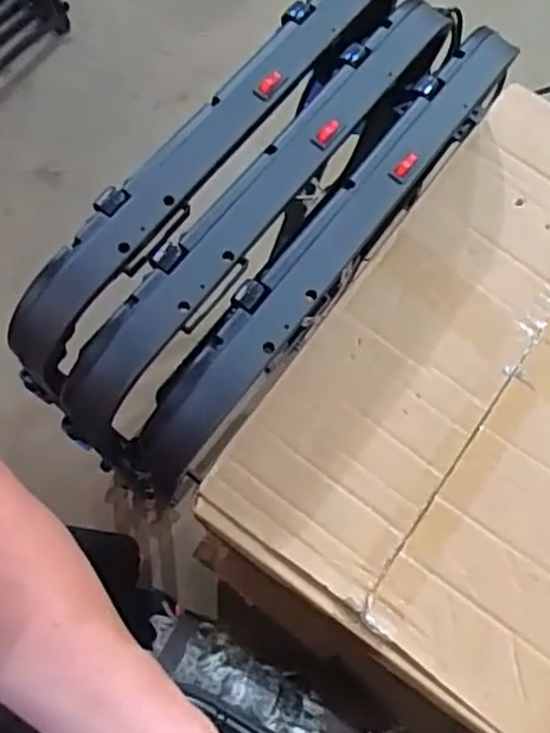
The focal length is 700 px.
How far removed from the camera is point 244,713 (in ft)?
1.929

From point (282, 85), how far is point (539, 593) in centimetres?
46.4

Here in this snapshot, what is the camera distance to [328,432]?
0.621 meters

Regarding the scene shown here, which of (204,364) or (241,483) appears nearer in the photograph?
(204,364)

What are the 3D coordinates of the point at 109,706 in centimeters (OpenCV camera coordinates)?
(-10.1, 20.8, 44.5)

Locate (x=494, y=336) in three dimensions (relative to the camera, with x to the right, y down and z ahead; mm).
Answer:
(207, -29, 660)

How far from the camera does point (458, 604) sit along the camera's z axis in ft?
1.888

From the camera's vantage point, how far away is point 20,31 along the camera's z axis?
196.9cm

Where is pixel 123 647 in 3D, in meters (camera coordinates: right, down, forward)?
(-0.099, 0.182, 0.470)

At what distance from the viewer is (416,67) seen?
57.4 centimetres

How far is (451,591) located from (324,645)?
0.728 feet

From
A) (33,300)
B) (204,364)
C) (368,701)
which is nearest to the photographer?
(204,364)

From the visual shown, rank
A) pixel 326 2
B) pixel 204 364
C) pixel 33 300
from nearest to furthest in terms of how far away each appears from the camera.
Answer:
1. pixel 204 364
2. pixel 33 300
3. pixel 326 2

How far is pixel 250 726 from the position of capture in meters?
0.583

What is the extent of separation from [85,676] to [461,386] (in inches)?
15.27

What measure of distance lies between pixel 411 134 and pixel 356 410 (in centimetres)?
24.0

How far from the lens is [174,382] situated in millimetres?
513

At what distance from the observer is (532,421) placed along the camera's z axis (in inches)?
24.80

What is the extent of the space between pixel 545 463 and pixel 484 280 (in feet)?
0.593

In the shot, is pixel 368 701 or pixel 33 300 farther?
pixel 368 701

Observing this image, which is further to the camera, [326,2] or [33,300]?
[326,2]

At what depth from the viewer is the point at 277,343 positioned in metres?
0.494

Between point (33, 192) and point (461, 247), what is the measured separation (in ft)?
4.698
